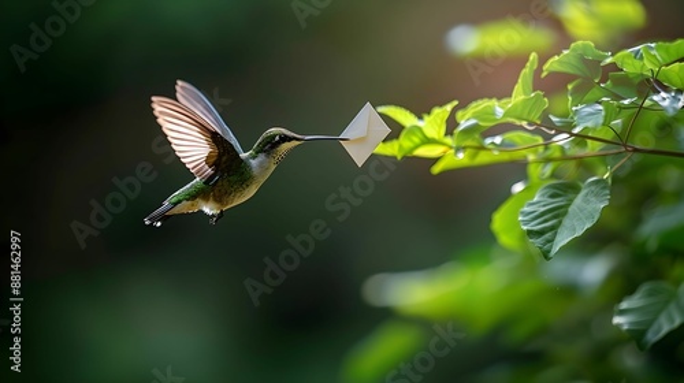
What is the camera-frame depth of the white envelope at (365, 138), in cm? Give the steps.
Opposite edges: (379, 115), (348, 153)
Physical size parallel to the image plane ≈ 2.0 cm
Size in the image = √((379 - 348)² + (153 - 115)²) = 49 px
Focal length ≈ 9140 px
Distance = focal length × physical size / size in the image = 9140 × 2.0 / 49 = 373.1 cm
